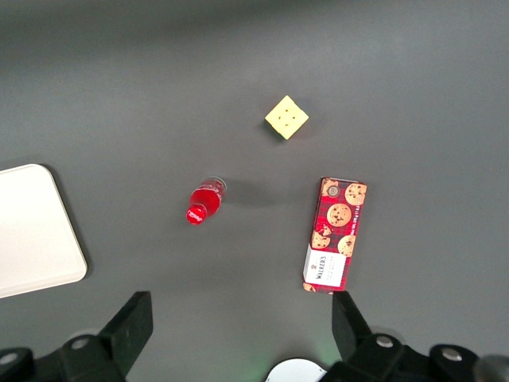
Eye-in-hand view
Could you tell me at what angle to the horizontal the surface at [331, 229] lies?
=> ~1°
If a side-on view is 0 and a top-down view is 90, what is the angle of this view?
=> ~77°
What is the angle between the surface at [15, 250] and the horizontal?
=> ~1°
